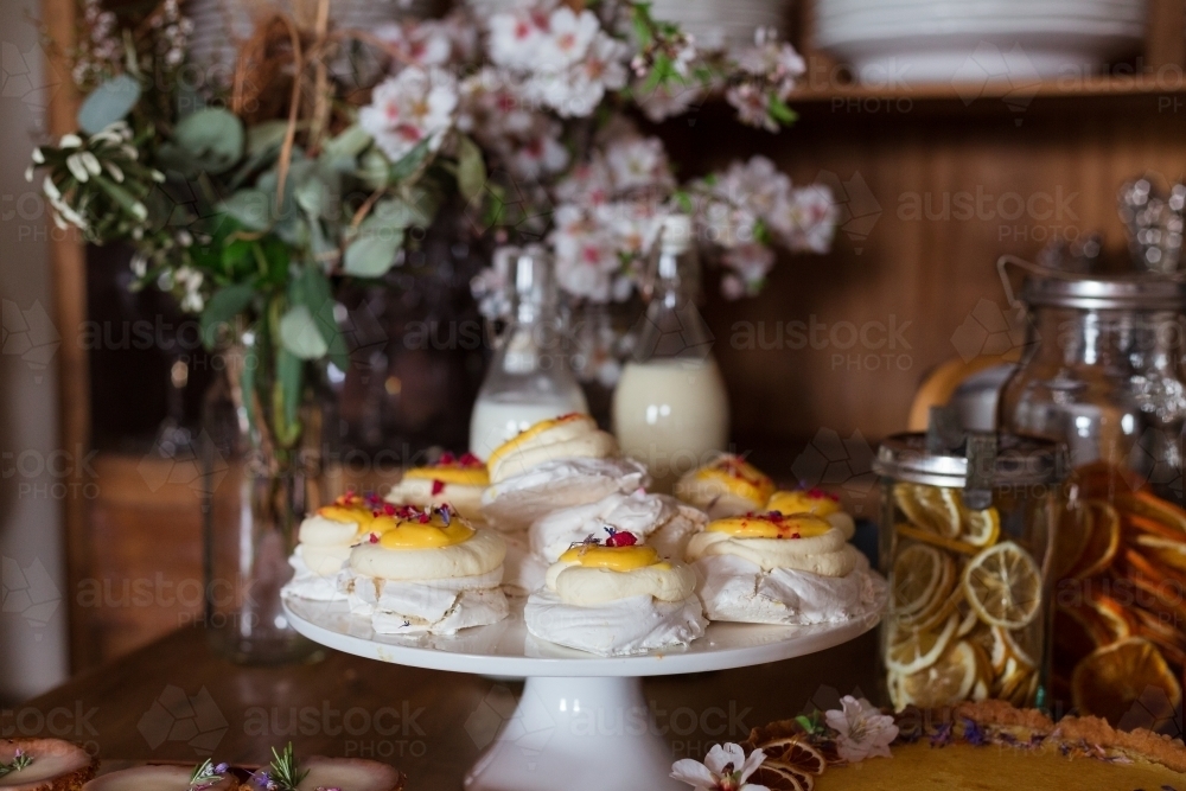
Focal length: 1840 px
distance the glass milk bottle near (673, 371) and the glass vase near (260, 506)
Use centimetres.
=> 30.1 cm.
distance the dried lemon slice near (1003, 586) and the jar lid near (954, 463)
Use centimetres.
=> 8.1 cm.
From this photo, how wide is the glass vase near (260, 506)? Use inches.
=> 3.5 in.
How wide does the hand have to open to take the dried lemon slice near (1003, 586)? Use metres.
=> 0.044 m.
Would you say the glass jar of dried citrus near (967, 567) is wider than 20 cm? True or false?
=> False.
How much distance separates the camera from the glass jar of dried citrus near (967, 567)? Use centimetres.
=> 105.8 cm.
